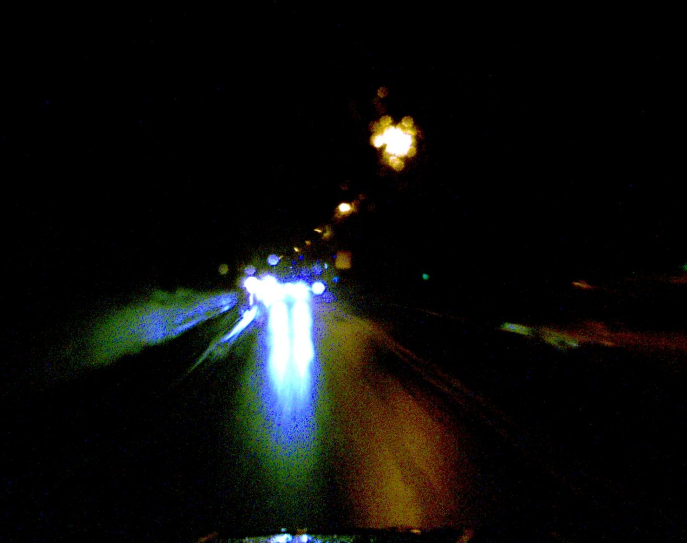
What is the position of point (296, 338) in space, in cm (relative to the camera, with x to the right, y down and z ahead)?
(-138, 179, 1304)

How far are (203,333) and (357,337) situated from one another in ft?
14.0

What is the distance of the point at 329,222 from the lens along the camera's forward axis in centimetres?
2819

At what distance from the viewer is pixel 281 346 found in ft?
38.6

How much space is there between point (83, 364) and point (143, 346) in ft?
8.39

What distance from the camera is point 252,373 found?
8.51m

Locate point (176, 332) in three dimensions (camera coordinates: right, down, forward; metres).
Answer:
(-4.22, 1.48, 11.76)

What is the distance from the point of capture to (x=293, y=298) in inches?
1282

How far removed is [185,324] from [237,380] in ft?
18.8

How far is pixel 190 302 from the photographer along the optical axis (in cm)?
1418

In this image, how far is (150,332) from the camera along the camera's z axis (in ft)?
31.8

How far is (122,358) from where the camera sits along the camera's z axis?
8017 mm

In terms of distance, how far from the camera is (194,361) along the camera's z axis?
9042 millimetres

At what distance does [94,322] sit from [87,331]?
1.18 ft

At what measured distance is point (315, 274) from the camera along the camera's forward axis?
58393 mm

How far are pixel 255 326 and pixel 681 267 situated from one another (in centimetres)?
1184

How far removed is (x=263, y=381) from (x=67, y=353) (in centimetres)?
294

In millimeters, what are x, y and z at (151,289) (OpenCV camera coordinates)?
(-4252, 396, 10297)
